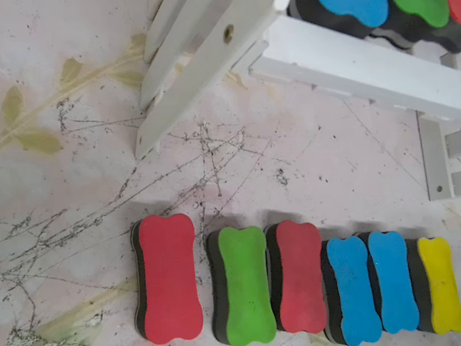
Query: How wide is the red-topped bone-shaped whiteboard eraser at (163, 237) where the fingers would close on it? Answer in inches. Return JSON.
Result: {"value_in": 1.4}
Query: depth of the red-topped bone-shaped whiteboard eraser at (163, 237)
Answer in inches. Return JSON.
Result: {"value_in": 9.3}
